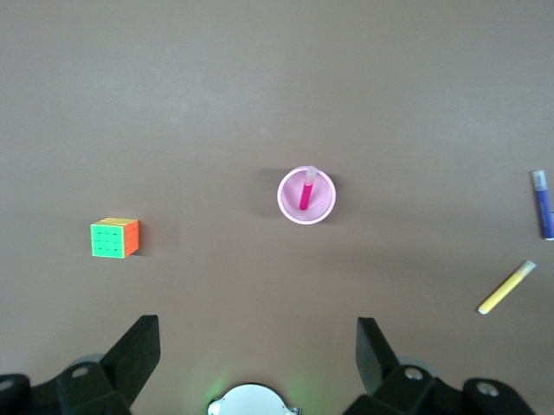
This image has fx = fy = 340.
The photo places the pink marker at a depth of 20 in.
The approach-axis offset between the TCP and the pink cup is 17 in.
Aiming the tool tip at the pink cup without moving forward requires 3 in right and 2 in up.
